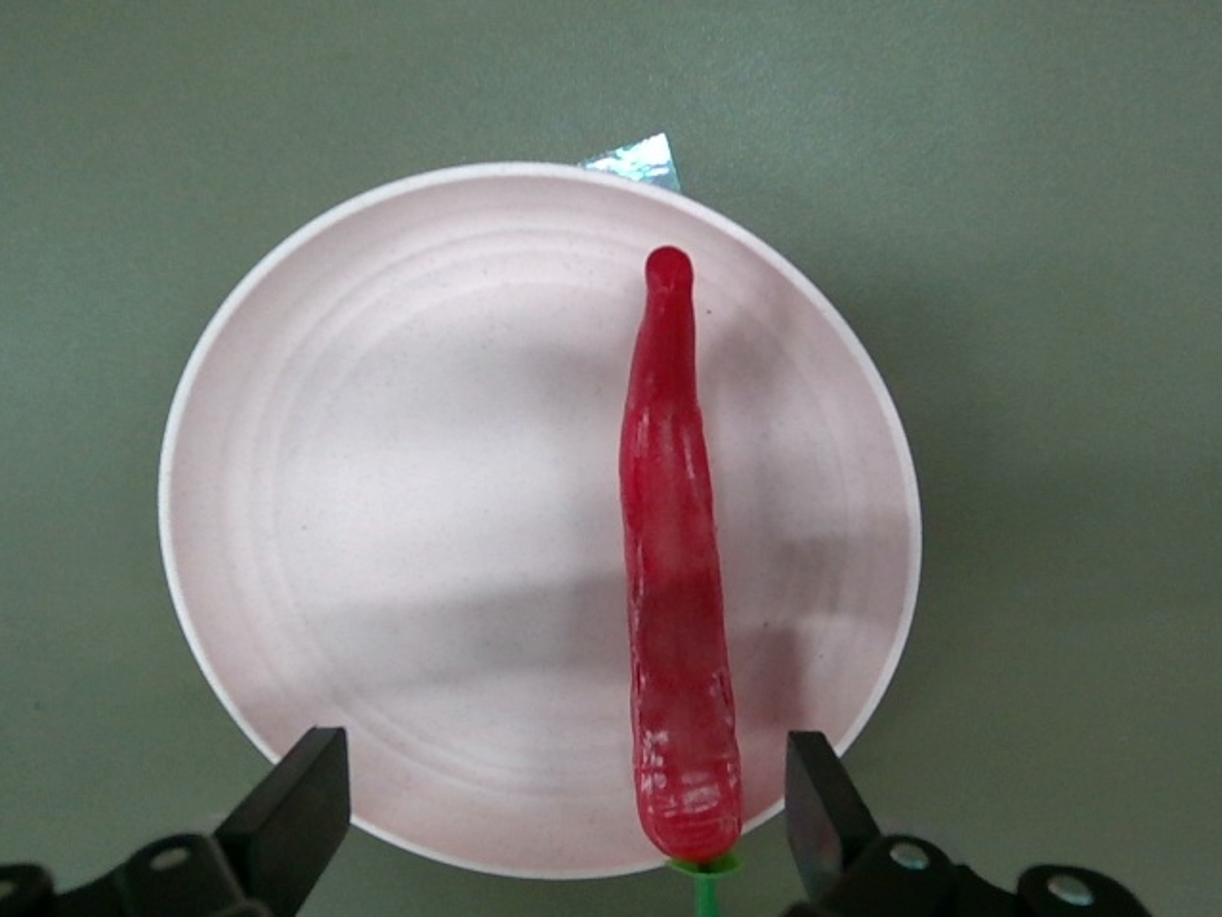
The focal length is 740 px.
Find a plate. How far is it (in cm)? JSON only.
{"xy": [382, 575], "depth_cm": 21.8}
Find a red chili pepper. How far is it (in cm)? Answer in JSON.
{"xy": [680, 575], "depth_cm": 17.8}
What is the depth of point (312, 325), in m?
0.192
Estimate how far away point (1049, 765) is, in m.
0.229
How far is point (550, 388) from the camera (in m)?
0.200
